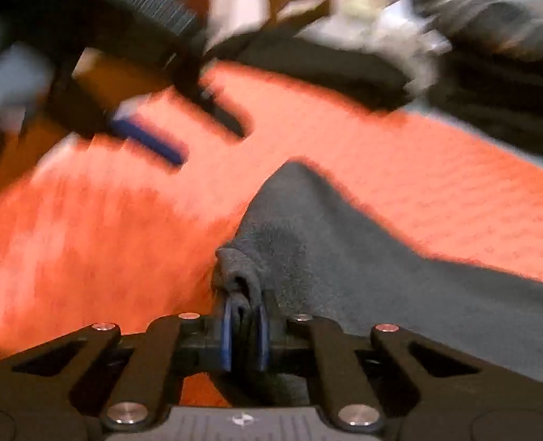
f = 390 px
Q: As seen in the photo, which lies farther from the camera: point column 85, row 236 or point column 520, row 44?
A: point column 520, row 44
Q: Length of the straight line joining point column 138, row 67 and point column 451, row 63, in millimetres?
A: 430
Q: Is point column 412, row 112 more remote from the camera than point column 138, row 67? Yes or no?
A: yes
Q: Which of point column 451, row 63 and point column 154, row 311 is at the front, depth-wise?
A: point column 154, row 311
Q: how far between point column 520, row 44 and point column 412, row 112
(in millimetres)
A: 181
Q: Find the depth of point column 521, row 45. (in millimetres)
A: 389
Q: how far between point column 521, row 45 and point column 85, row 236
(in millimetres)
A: 525
